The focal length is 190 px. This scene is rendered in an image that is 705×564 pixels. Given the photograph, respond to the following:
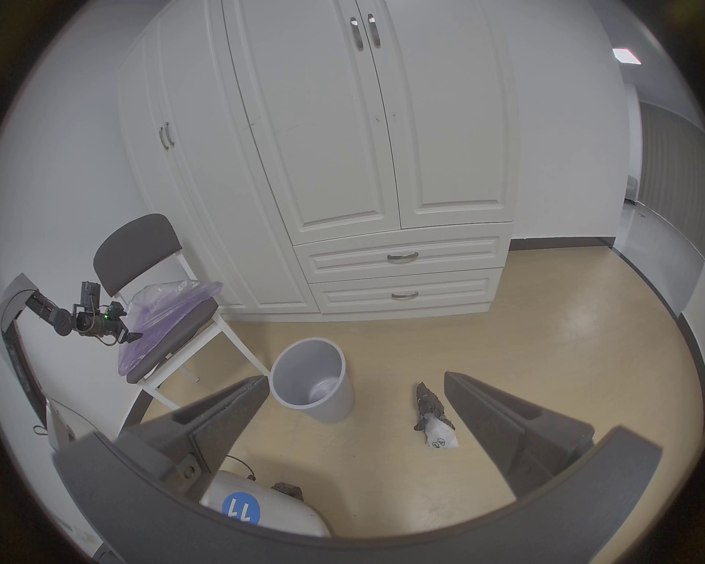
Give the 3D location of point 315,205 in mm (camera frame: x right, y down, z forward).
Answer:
(-119, -253, 594)

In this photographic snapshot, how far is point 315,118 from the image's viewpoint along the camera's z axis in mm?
427

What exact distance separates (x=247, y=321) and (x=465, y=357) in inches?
46.76

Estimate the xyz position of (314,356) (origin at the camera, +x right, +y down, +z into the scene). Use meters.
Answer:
(-0.130, 0.251, 0.620)

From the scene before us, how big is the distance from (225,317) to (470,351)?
1.391m

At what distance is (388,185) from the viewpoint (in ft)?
1.722

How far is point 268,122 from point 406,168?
438mm

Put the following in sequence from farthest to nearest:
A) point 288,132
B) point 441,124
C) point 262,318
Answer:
point 262,318, point 288,132, point 441,124

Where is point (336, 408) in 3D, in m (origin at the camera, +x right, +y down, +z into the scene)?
(-0.046, 0.359, 0.483)

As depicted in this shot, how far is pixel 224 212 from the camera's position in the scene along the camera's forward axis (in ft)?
2.101

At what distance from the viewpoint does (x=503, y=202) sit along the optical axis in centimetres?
48.2

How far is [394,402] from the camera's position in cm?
58.3

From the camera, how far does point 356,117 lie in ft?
1.366

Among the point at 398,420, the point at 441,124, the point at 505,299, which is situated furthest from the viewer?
the point at 505,299

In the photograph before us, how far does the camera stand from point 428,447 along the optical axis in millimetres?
439

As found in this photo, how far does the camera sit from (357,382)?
67.6 cm

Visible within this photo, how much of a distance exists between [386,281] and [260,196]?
56.0cm

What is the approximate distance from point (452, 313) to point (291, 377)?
71.9 cm

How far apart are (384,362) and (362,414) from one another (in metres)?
0.216

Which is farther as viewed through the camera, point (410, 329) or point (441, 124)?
point (410, 329)

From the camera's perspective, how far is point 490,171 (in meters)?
0.439

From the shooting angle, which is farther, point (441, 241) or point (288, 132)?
point (441, 241)
